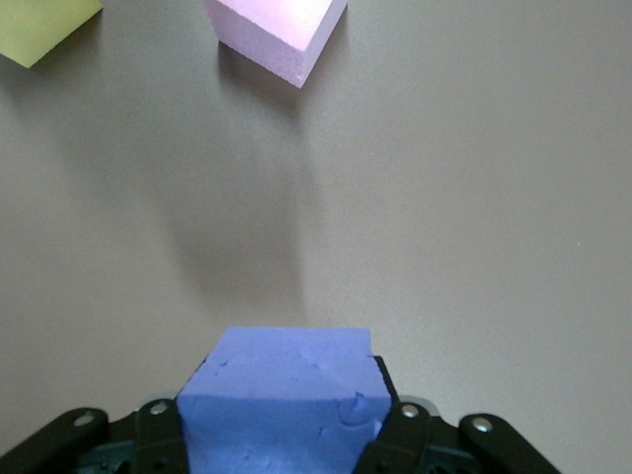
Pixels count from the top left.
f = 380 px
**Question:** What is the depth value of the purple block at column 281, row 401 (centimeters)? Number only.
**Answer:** 11.0

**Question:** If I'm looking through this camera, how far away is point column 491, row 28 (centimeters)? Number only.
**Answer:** 25.2

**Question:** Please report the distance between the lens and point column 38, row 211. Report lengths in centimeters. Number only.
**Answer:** 24.0

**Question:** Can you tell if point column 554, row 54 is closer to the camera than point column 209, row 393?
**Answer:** no

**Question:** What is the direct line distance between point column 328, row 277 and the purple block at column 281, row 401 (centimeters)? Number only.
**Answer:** 15.1

